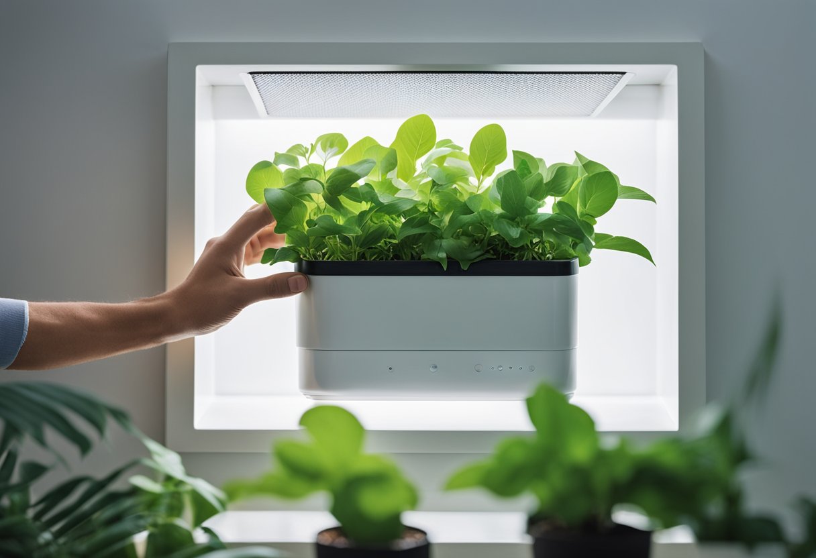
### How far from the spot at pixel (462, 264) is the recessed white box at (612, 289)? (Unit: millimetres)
312

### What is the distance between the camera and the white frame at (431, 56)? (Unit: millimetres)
1138

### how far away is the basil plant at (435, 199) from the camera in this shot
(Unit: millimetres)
1023

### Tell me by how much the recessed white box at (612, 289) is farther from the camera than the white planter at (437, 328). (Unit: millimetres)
205

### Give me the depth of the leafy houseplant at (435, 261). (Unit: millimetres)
1040

